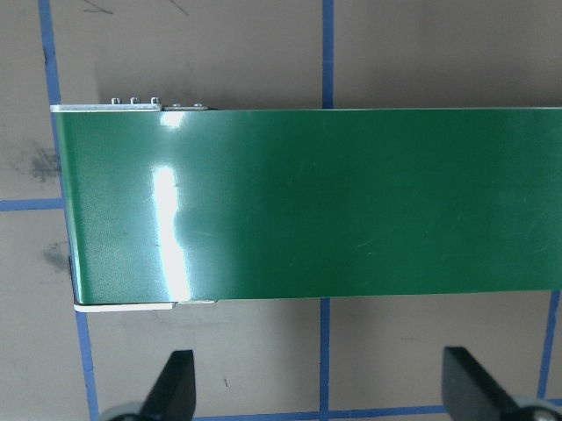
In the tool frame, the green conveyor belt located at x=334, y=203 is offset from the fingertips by 1.1 in to the right, 1.9 in up and 6.5 in forward.
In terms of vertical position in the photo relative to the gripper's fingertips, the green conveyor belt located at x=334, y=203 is further up.
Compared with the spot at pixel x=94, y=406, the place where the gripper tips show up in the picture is higher.
